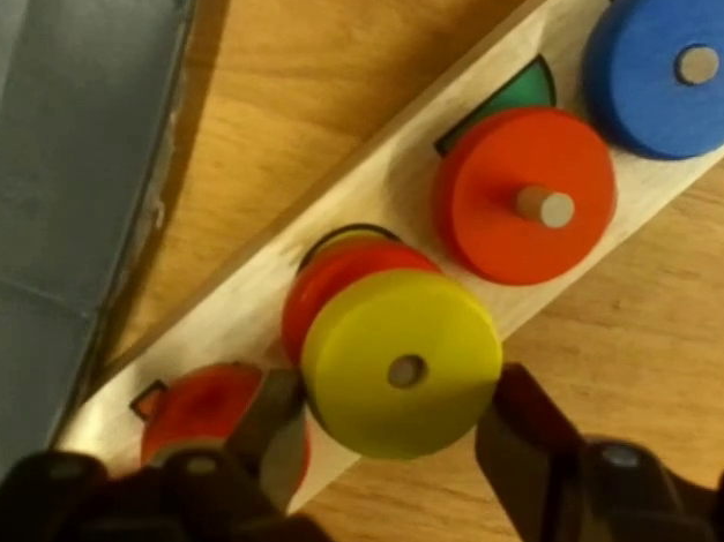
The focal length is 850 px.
Of the spot at (558, 333) and the spot at (494, 92), which is a longer way from the camera? -> The spot at (558, 333) is the more distant one.
does the camera sit more than 3 inches from the spot at (611, 78) -> yes
Can you estimate how far the spot at (494, 92) is from the spot at (298, 445)? -> That's roughly 3.4 inches.
Looking at this photo, what's the depth of the spot at (60, 467)? -> The spot at (60, 467) sits about 4.5 inches away.
So how far away from us is the spot at (34, 106) in this picture? -> It's 6.2 inches away.
In this picture, how far from the camera is the spot at (298, 445)? -> Roughly 5.7 inches.
Report the depth value at the spot at (405, 418). -> I'd estimate 6.2 inches.
distance from the spot at (405, 418) to the spot at (611, 78)? -> Best guess: 3.1 inches.
